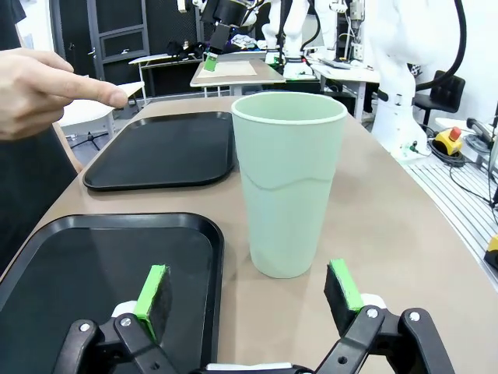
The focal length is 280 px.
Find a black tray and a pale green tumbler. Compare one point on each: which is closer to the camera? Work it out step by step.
Black tray: at (85, 264), depth ≈ 26.8 cm
Pale green tumbler: at (288, 132), depth ≈ 17.2 cm
Comparison: 17.2 < 26.8
Answer: pale green tumbler
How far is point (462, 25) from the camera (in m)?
0.482
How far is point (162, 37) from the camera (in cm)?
392.7
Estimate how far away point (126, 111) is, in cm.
369.3
